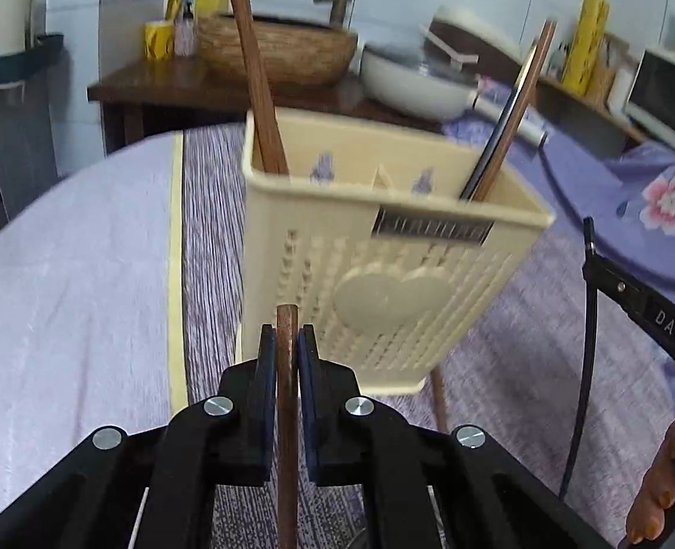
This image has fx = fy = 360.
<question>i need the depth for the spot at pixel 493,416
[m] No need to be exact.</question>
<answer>0.25 meters</answer>
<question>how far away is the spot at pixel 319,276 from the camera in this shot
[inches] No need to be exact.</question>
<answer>6 inches</answer>
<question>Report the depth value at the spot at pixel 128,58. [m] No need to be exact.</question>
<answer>0.71 meters</answer>
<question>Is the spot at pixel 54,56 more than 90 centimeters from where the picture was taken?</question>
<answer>No</answer>
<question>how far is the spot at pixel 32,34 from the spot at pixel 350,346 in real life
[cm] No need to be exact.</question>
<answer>77 centimeters</answer>
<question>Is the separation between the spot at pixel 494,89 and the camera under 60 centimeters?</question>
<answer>No</answer>
